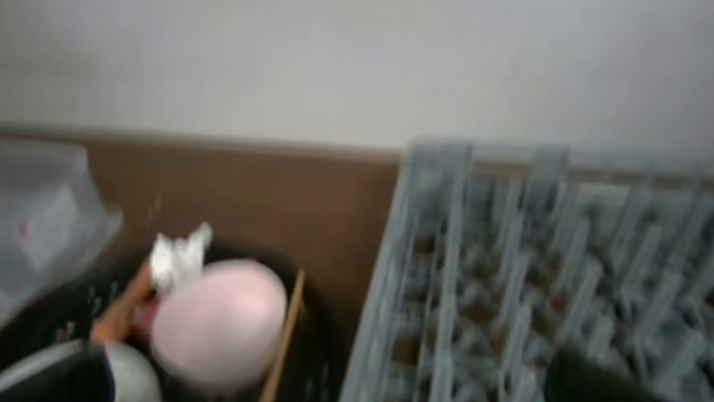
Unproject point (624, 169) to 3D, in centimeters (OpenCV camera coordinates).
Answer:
(27.6, -3.3, 48.7)

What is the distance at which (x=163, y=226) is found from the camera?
580mm

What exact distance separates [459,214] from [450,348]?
0.568 ft

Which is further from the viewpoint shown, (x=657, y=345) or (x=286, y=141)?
(x=286, y=141)

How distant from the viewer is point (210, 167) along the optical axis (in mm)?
687

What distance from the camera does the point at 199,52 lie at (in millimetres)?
665

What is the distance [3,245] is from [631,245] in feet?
2.132

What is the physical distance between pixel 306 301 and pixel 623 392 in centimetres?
40.1

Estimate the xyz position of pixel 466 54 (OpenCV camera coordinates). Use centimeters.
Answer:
(13.8, -18.6, 58.7)

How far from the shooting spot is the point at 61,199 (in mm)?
498

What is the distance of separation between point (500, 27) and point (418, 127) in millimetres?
169

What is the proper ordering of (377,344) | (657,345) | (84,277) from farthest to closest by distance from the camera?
(84,277)
(657,345)
(377,344)

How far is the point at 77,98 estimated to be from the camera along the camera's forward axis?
30.42 inches

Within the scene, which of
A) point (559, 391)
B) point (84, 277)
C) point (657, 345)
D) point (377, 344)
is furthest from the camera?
point (84, 277)

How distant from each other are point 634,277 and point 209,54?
610 millimetres

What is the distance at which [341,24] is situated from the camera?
597mm

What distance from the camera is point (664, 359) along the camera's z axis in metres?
0.389

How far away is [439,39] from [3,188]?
663 mm

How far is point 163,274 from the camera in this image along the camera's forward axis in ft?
1.528

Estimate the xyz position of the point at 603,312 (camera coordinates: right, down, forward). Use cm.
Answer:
(22.5, 10.2, 42.9)

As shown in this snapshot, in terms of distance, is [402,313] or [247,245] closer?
[402,313]

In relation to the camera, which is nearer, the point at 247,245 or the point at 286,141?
the point at 247,245

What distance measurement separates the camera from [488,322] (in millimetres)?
429
